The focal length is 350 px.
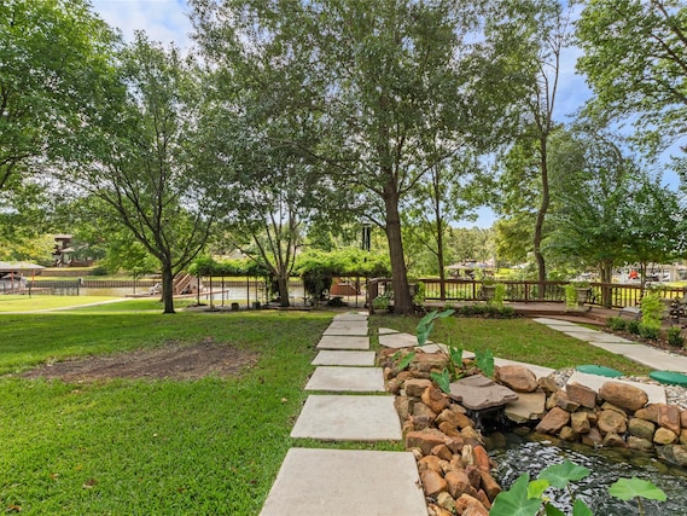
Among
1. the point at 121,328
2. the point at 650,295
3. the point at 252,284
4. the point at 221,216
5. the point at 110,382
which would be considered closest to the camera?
the point at 110,382

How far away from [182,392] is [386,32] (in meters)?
7.15

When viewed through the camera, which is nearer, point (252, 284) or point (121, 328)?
point (121, 328)

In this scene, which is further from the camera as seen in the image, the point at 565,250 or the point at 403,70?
the point at 565,250

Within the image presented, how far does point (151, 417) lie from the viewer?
309 centimetres

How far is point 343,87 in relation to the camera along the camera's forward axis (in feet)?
25.7

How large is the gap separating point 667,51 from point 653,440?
1169cm

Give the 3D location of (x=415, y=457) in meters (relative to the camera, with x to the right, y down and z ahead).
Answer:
(0.52, 1.42, 2.45)

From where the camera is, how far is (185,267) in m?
13.9

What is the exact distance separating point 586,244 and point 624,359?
3968mm

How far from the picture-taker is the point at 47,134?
8617mm

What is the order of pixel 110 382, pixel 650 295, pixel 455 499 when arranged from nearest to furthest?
1. pixel 455 499
2. pixel 110 382
3. pixel 650 295

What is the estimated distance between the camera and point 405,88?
6626 mm

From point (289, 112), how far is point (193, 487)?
7.46 metres

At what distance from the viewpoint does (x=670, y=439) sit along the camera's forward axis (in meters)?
3.05

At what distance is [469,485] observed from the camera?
83.1 inches

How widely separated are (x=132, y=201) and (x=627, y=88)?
15653 mm

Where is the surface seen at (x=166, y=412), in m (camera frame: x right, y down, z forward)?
(-1.61, 1.41, 3.19)

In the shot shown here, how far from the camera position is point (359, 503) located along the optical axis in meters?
1.95

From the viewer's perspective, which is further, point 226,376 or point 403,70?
point 403,70

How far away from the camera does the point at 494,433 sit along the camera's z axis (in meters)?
3.44

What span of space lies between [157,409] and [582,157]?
14987mm

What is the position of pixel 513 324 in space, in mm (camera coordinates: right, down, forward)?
(3770, 1468, 7554)
